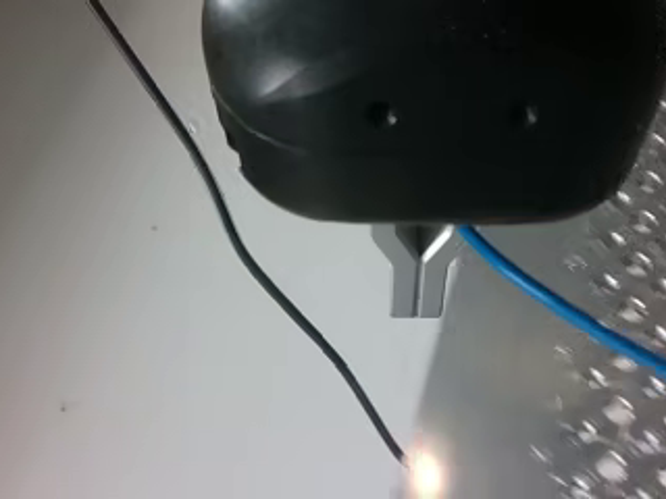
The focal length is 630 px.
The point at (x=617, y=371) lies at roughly 0.224 meters from the camera.
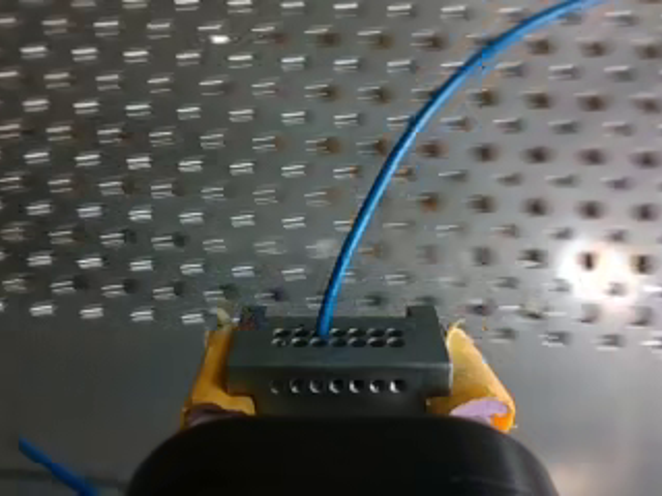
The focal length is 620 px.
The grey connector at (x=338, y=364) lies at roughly 0.113 meters from the camera.
